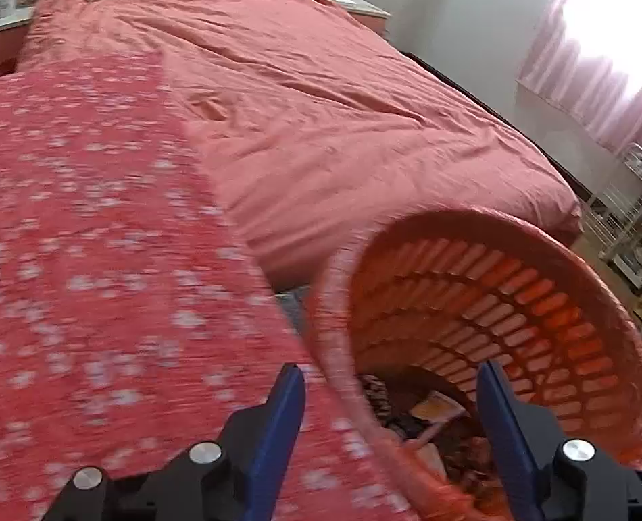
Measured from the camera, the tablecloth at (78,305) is 17.7 cm away.
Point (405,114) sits 101.3 cm from the camera.
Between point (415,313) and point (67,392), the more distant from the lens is point (415,313).
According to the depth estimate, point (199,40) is 112.0 cm from the camera.
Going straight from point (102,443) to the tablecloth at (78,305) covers 7.0 cm.
